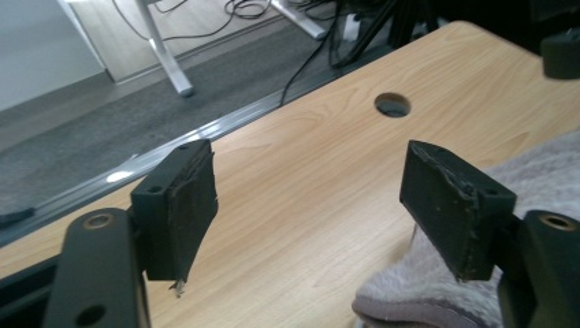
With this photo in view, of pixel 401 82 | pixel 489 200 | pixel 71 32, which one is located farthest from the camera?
pixel 71 32

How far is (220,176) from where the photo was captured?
13.63 inches

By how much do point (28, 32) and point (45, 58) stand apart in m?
0.109

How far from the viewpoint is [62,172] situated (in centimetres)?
112.6

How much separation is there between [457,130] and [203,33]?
1614mm

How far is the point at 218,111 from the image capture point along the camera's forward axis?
1298 mm

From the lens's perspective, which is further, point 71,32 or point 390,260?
point 71,32

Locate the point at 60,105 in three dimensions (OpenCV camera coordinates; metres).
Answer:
(-1.035, -0.264, 1.329)

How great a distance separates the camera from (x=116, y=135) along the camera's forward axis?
1.226 m

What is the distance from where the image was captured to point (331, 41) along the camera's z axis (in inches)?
62.02

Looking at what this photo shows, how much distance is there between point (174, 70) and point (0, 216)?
85.6cm

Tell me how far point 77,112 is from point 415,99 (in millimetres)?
1438

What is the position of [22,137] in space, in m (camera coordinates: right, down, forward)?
(-1.118, -0.112, 1.231)

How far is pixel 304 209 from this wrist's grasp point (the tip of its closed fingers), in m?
0.212

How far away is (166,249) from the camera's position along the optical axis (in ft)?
0.253

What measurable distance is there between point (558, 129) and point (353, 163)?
267mm

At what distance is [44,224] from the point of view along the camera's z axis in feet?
3.262

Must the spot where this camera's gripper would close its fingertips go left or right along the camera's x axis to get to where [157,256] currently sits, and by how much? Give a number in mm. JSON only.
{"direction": "left", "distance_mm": 45}

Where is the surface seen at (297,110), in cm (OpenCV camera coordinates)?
(1.0, -7.4, 40.5)

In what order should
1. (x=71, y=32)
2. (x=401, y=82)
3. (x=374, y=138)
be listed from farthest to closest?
(x=71, y=32), (x=401, y=82), (x=374, y=138)

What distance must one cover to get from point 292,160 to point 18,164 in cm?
132.9

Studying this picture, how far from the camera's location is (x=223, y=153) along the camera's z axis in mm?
367

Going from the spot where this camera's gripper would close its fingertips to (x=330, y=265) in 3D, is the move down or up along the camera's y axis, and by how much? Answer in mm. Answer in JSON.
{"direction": "down", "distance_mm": 95}

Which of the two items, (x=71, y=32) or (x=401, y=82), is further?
(x=71, y=32)

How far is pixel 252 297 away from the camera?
0.270 meters

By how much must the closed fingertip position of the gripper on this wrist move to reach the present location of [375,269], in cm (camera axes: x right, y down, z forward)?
(7.1, 9.8, 16.8)

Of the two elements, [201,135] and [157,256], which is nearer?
[157,256]
